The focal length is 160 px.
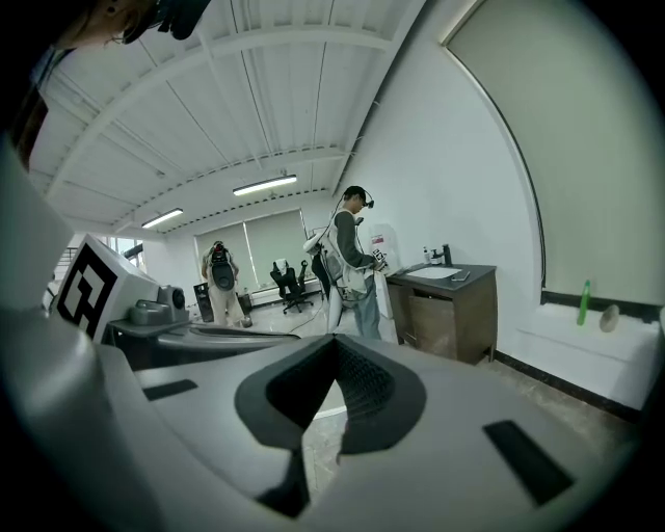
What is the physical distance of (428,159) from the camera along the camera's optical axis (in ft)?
3.744

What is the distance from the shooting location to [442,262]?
1289 mm

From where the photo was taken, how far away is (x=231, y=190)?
301.9 centimetres

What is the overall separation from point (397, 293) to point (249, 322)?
2.895 meters

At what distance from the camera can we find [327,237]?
125.1 centimetres

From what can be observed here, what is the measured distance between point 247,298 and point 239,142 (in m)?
3.781

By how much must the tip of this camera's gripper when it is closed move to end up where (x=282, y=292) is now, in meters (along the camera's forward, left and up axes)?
(3.154, 1.138, -0.638)

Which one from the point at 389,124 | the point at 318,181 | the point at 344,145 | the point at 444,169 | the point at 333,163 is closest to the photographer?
the point at 444,169

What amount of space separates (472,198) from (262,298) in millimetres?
4863

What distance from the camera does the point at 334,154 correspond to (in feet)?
8.433

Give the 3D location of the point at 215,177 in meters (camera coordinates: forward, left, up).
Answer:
(2.196, 2.118, 1.479)

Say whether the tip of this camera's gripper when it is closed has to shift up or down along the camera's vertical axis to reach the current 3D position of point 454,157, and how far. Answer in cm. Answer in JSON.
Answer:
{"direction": "up", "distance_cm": 83.5}

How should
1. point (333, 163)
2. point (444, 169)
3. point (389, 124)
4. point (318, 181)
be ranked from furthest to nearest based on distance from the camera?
point (318, 181) > point (333, 163) > point (389, 124) > point (444, 169)

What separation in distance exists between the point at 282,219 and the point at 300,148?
2.119m

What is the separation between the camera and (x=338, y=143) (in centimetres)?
252.3

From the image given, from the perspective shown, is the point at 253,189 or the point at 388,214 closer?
the point at 388,214

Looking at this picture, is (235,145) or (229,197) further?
(229,197)

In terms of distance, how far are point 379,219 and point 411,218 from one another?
757mm

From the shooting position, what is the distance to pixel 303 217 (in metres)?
4.213

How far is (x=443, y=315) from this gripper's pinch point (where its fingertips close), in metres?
1.011

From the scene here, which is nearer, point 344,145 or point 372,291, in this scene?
point 372,291

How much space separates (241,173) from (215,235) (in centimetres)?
249.2

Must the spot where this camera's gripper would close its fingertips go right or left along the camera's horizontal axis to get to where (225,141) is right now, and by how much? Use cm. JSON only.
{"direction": "left", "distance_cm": 157.9}

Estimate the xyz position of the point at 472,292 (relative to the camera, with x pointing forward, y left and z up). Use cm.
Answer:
(75.3, -81.7, -19.1)

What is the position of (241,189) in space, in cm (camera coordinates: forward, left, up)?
(247.4, 170.1, 129.1)

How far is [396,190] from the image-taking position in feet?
5.721

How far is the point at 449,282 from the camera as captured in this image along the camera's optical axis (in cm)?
83.0
